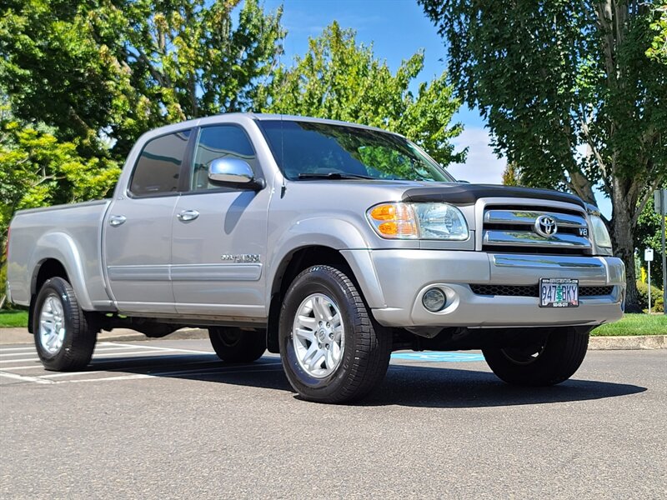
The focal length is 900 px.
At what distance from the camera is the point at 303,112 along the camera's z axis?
27.5 meters

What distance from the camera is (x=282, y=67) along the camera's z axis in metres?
32.6

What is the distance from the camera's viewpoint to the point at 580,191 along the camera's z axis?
916 inches

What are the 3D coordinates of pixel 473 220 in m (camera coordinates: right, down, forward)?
(0.87, -0.18, 5.56)

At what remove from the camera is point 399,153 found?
7402mm

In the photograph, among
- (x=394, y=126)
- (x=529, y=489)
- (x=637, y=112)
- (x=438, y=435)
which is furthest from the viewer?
(x=394, y=126)

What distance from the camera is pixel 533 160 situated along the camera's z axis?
22031mm

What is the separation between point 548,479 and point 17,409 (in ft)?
12.0

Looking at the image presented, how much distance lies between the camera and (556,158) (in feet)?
71.6

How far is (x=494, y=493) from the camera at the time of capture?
3418 mm

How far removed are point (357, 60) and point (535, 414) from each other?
23.7m

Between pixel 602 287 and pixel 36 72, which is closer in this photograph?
pixel 602 287

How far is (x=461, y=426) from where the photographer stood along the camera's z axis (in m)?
4.91

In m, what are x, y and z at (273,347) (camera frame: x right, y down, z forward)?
(-0.42, 0.69, 6.36)

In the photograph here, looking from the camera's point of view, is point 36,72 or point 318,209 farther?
point 36,72

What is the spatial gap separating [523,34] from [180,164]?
50.4 feet

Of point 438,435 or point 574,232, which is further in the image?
point 574,232

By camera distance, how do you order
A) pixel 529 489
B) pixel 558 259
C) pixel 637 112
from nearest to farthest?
pixel 529 489 → pixel 558 259 → pixel 637 112

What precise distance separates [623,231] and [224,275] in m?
17.9

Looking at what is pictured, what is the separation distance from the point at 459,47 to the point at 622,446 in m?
21.0

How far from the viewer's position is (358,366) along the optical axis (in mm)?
5504

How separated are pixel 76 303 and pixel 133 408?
266cm

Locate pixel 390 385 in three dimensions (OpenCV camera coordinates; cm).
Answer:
(44, 105, 697)
